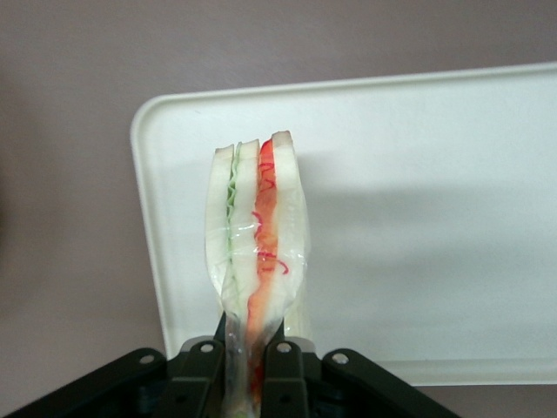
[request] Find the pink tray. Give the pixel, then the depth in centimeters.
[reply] Can't see any pink tray.
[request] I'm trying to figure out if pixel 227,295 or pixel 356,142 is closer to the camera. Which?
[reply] Pixel 227,295.
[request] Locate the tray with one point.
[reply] 436,219
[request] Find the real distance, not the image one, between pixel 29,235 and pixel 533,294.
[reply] 45.5 cm.
